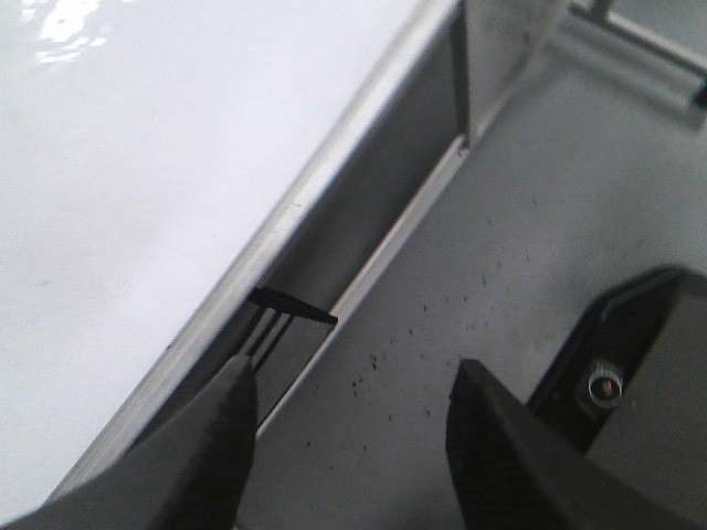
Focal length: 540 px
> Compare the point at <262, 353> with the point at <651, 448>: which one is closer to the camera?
the point at <262, 353>
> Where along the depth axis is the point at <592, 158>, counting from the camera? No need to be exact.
111 cm
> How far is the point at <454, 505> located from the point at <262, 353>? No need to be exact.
67 cm
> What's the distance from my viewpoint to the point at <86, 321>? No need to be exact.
28 cm
